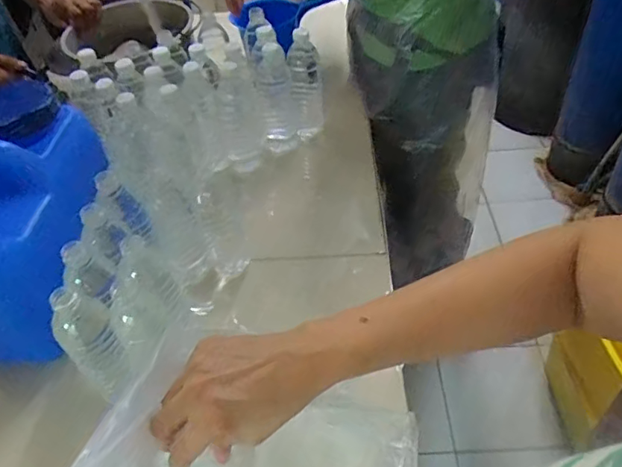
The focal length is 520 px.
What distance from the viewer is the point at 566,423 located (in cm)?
145.0

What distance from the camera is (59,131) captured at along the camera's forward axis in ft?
2.354

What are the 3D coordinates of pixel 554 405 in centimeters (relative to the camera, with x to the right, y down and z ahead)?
(66.0, 46.6, 140.1)

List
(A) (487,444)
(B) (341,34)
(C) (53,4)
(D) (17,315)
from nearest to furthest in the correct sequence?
(D) (17,315)
(C) (53,4)
(B) (341,34)
(A) (487,444)

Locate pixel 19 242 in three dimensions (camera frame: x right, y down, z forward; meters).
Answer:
(-0.349, 0.011, 0.619)

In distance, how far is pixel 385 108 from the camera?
1.056 meters

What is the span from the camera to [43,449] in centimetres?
63.0

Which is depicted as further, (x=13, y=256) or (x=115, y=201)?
(x=115, y=201)

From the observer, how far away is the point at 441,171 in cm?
119.1

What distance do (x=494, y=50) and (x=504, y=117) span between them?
5.615ft

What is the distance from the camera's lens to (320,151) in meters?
1.110

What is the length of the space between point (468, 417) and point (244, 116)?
3.445ft

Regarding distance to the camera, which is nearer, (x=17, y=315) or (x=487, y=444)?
(x=17, y=315)

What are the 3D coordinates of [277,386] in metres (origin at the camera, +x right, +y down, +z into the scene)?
(-0.022, 0.101, 0.341)

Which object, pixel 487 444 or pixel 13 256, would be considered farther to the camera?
pixel 487 444

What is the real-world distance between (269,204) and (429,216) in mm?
392

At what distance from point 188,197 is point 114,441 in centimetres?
46.5

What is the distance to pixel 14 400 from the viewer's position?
77.1 cm

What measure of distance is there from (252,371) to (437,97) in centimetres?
86.3

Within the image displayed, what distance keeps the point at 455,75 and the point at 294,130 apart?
0.348 meters

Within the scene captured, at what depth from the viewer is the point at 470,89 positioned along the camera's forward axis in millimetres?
1114

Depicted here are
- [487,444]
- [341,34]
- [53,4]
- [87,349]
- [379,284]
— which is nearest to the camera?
[87,349]

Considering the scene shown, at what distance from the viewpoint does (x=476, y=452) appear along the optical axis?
1.453 m
